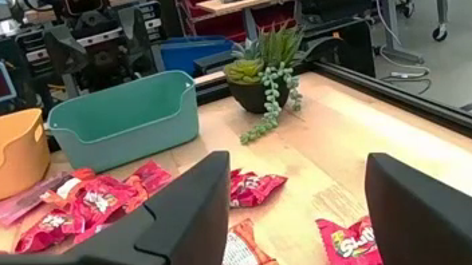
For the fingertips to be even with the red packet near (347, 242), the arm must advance 0.177 metres.
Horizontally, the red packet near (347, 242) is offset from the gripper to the right.
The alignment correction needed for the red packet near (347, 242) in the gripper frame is 0.058 metres right and 0.172 metres down.
